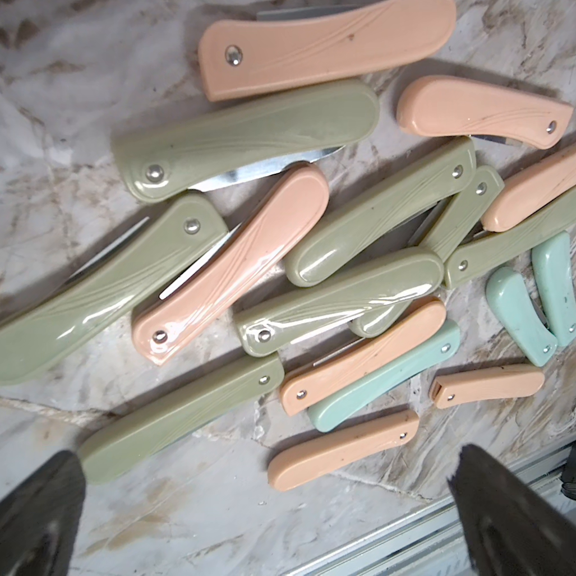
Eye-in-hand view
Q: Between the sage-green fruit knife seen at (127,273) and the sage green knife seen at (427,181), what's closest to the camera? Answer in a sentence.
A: The closer one is the sage-green fruit knife.
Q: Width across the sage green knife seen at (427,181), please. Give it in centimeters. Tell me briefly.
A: 2.0 cm
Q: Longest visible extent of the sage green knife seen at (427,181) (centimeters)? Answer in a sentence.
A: I make the sage green knife seen at (427,181) about 9.9 cm.
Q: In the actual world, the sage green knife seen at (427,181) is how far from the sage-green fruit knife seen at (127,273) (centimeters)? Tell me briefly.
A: Somewhere around 12.9 cm.
